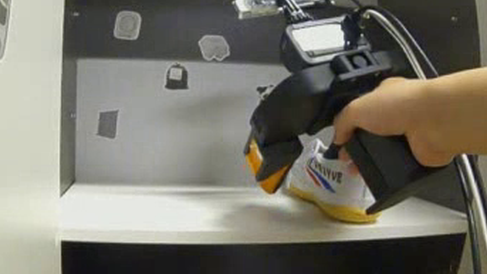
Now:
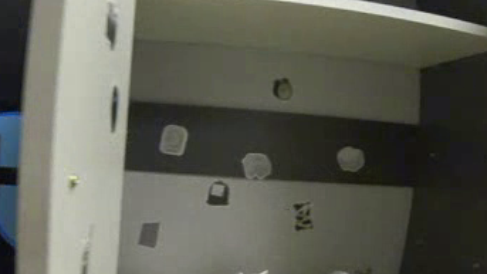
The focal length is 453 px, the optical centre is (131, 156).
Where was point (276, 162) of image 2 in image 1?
[233, 43]
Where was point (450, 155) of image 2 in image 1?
[412, 30]
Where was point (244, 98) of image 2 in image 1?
out of view
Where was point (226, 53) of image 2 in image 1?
out of view
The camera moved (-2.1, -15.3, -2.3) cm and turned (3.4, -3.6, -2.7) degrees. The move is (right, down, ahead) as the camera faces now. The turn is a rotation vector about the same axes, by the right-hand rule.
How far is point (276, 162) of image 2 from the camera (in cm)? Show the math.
In image 1: (233, 43)
Lens distortion: too large to triangulate
Depth ~ 68.2 cm
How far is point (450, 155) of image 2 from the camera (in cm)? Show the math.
In image 1: (412, 30)
Lens distortion: too large to triangulate
Depth ~ 55.0 cm
